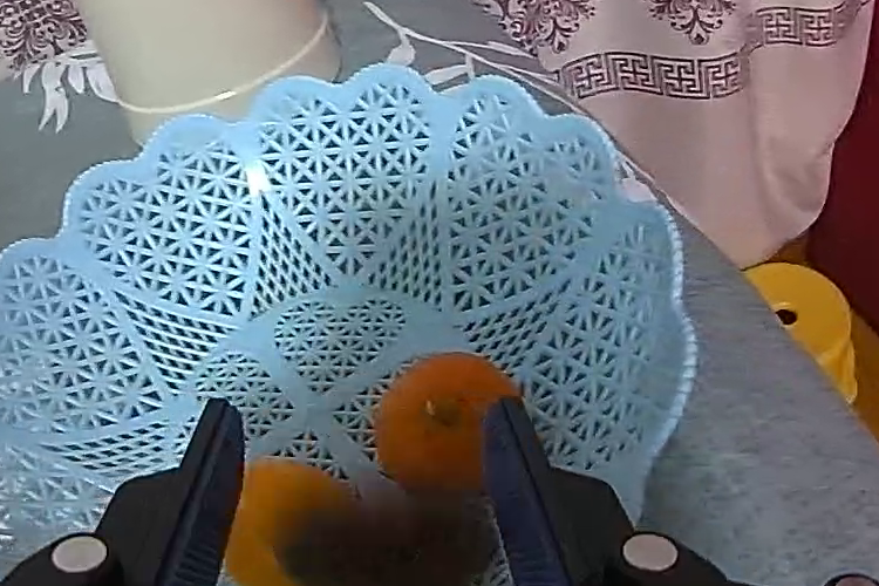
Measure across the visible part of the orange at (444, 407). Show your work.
Physical size ~ 3.7 cm
Edge pixels: (412, 489), (466, 353)
Size in pixels = sqrt((466 - 412)**2 + (489 - 353)**2) = 146 px
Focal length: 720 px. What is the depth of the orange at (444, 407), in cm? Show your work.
Depth = focal length * physical size / size in pixels = 720 * 3.7 / 146 = 18.2 cm
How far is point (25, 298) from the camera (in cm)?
22.8
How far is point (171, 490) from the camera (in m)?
0.092
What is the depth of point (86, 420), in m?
0.221
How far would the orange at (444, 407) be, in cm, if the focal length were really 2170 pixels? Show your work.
Depth = focal length * physical size / size in pixels = 2170 * 3.7 / 146 = 55.0 cm
